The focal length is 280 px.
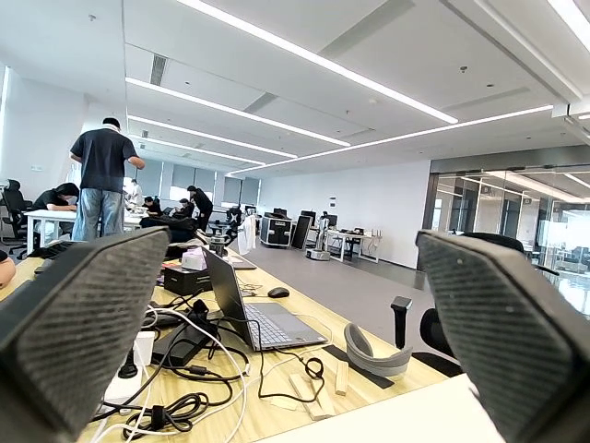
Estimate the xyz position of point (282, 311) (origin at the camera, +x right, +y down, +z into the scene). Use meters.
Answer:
(-0.040, 0.313, 1.050)

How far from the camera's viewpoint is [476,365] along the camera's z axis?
0.204 ft

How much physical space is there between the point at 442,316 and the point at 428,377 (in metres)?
0.796

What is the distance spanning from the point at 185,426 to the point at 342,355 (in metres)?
0.440

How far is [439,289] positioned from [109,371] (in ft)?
0.278

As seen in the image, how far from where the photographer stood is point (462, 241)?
0.232 ft

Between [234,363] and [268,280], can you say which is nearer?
[234,363]

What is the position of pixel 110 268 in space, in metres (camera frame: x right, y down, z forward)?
(-0.042, 0.009, 0.064)

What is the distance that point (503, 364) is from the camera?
2.14 inches

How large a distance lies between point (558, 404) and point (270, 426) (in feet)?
1.854

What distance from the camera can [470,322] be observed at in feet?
0.209

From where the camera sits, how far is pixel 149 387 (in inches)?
20.34

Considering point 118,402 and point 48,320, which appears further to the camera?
point 118,402

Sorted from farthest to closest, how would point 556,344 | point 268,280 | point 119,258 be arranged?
point 268,280, point 119,258, point 556,344

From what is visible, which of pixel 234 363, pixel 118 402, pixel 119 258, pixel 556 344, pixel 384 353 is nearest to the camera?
pixel 556 344

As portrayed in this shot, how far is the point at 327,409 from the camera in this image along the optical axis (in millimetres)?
549

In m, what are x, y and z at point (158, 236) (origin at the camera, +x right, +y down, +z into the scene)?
(-0.040, 0.002, 0.083)

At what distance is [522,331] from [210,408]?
60.4 centimetres

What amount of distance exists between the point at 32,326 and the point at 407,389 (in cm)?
77.5

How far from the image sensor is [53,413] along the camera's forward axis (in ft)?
0.160

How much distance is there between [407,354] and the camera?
68.7 cm

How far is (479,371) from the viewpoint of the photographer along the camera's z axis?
6.1cm

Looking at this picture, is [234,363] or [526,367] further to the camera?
[234,363]
